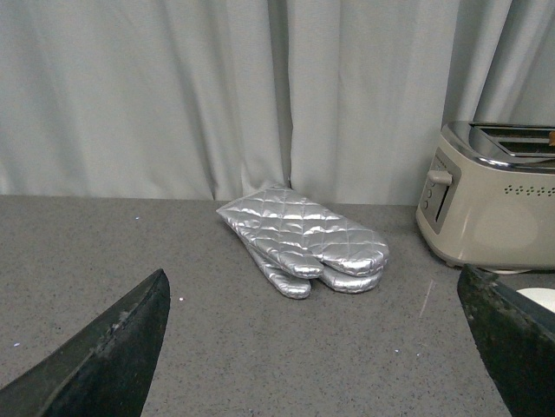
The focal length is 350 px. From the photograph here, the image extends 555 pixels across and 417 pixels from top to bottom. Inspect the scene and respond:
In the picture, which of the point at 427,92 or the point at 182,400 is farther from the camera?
the point at 427,92

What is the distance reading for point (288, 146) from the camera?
633 millimetres

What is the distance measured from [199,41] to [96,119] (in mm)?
231

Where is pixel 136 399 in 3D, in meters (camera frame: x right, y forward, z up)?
(-0.033, 0.081, -0.043)

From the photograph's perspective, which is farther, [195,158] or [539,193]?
[195,158]

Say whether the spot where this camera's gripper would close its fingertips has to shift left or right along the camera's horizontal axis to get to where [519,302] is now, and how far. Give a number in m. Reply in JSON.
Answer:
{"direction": "right", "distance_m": 0.046}

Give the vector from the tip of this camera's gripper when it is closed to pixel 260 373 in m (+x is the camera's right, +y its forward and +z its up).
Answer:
(-0.029, 0.277, -0.156)

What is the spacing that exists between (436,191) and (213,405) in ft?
1.38

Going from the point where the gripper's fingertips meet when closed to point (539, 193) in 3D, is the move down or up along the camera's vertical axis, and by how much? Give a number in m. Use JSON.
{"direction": "up", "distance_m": 0.044}

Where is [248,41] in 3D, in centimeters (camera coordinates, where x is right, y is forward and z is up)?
(-4.3, 51.6, 25.8)

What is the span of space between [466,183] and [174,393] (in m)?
0.44

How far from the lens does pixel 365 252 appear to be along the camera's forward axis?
489 millimetres

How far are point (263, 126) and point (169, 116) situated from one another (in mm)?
163

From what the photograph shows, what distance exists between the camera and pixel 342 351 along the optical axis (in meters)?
0.41

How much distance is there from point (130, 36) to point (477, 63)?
53.9cm

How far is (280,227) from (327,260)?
0.11 meters

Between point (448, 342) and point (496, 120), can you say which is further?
point (496, 120)

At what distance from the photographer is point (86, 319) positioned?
43.2 cm

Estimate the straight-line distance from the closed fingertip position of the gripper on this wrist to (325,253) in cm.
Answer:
40.4

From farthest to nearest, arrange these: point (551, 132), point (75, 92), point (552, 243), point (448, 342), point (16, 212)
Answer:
1. point (16, 212)
2. point (75, 92)
3. point (551, 132)
4. point (552, 243)
5. point (448, 342)

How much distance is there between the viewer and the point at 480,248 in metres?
0.50

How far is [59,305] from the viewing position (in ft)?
1.48

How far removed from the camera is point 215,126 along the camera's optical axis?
610 millimetres

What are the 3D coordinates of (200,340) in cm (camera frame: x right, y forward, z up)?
(-9.1, 41.1, -15.1)

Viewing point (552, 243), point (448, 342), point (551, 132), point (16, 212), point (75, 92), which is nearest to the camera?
point (448, 342)

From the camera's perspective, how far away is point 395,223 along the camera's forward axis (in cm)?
63.5

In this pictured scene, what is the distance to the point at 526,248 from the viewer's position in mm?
488
